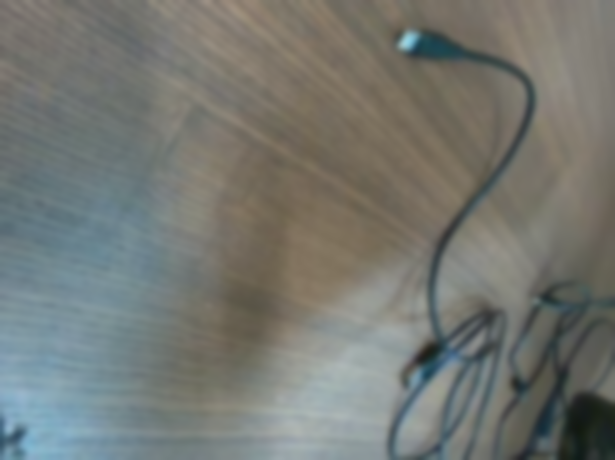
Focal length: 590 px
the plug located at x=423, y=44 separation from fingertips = 6.6 inches
